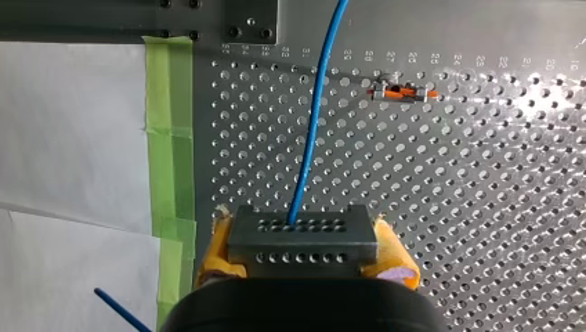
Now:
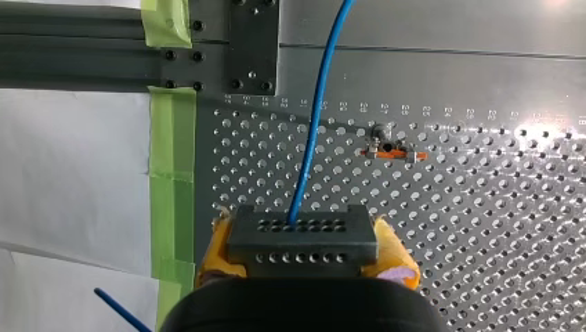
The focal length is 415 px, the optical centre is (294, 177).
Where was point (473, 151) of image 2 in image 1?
[482, 101]
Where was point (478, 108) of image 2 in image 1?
[489, 55]
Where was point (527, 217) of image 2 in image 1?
[536, 170]
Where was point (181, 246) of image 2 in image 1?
[181, 204]
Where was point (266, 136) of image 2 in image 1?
[266, 88]
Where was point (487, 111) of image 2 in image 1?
[498, 58]
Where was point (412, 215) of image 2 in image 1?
[418, 169]
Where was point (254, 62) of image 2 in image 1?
[254, 8]
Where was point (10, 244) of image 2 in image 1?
[7, 204]
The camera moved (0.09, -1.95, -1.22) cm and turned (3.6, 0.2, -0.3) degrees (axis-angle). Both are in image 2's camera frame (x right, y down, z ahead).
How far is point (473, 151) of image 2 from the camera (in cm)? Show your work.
Same point in image 1: (482, 101)
Lens distortion: small
Corrected for the turn = (482, 101) rotated by (-3.6, -0.2, 0.3) degrees = (479, 129)
Disparity in y = 129 - 151 = -22 px
Pixels from centre = 129 - 177 = -48 px
Depth = (focal length * move down - pixels from centre * move ahead) / disparity = (415 * (-1.95) - (-48) * (-1.22)) / (-22) = (-809.25 - 58.56) / (-22) = -867.81 / (-22) = 39.4 cm
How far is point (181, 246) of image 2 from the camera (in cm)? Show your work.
Same point in image 1: (181, 204)
Lens distortion: small
Corrected for the turn = (181, 204) rotated by (-3.6, -0.2, 0.3) degrees = (179, 230)
Disparity in y = 230 - 246 = -16 px
Pixels from centre = 230 - 177 = 53 px
Depth = (focal length * move down - pixels from centre * move ahead) / disparity = (415 * (-1.95) - 53 * (-1.22)) / (-16) = (-809.25 - (-64.66)) / (-16) = -744.59 / (-16) = 46.5 cm
